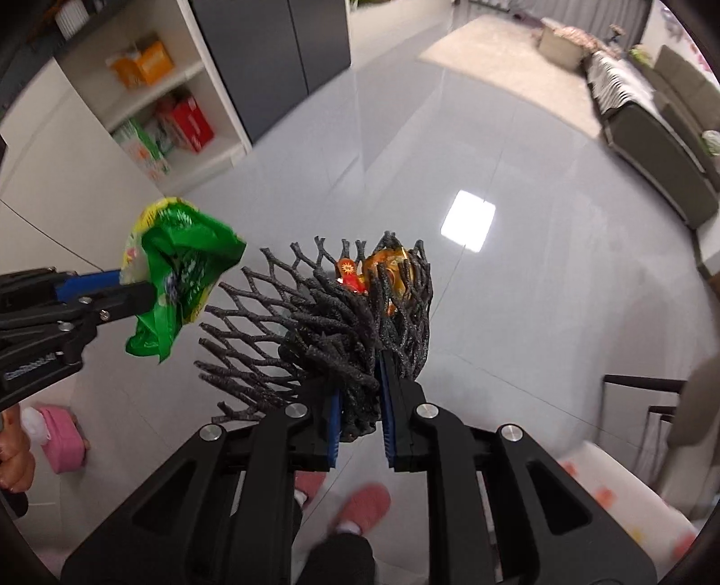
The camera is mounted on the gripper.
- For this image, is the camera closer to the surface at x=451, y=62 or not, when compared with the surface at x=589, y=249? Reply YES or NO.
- NO
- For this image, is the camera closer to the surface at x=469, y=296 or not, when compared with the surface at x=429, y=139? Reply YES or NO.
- YES
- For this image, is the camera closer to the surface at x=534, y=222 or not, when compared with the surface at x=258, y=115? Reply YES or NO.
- YES
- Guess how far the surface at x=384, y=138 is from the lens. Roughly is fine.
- 61 centimeters
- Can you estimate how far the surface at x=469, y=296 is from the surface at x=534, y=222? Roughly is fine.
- 25 centimeters
